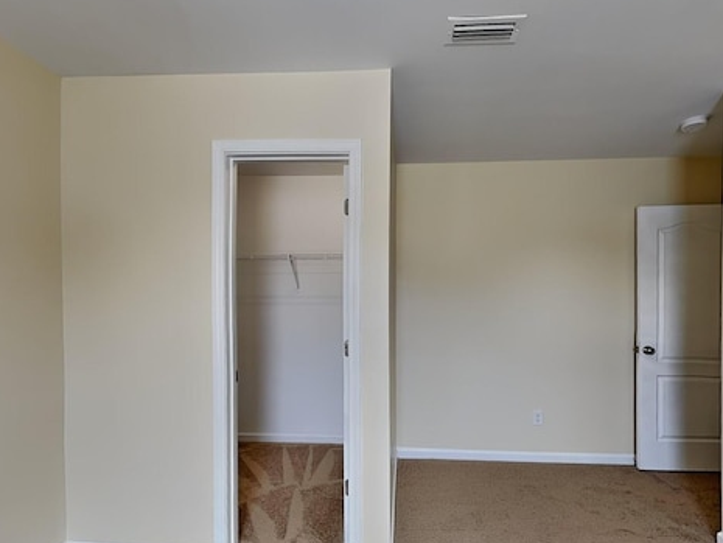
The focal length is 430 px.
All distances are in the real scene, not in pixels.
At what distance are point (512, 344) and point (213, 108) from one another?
263cm

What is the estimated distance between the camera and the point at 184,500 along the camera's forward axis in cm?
209

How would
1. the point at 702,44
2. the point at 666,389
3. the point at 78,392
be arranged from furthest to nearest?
the point at 666,389, the point at 78,392, the point at 702,44

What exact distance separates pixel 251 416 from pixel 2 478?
2118 mm

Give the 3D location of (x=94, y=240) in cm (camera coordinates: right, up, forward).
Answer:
(-131, 14, 221)

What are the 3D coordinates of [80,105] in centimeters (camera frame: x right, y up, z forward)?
(-138, 81, 225)

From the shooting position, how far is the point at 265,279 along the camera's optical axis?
3897mm

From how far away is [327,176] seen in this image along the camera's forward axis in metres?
3.86

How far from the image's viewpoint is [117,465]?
7.00 ft

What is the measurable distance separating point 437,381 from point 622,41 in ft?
8.20

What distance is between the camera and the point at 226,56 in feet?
6.59

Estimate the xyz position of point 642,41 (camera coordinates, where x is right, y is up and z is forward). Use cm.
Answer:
(118, 95, 179)

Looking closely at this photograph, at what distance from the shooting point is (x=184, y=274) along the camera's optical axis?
2.15 meters

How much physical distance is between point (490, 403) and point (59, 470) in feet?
9.17

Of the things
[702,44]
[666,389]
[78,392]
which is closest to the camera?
[702,44]

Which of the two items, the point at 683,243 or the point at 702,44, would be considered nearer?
the point at 702,44

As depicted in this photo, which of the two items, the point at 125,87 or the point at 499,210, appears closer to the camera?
the point at 125,87

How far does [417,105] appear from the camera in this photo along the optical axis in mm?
2422

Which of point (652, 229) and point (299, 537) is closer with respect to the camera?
point (299, 537)

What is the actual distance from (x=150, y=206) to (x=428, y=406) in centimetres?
245

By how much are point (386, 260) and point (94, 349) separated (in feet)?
5.00

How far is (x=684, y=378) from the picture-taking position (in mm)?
3018

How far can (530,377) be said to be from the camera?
3288 millimetres
